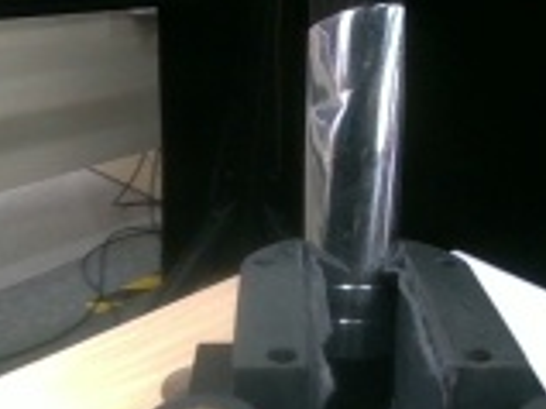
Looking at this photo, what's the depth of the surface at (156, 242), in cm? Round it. 205 centimetres
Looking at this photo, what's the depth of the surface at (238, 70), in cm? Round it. 139 centimetres
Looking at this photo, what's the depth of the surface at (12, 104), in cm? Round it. 154 centimetres
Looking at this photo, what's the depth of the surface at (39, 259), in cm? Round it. 186 centimetres
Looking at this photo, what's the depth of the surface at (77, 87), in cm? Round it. 165 centimetres
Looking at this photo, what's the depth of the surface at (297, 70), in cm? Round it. 132 centimetres
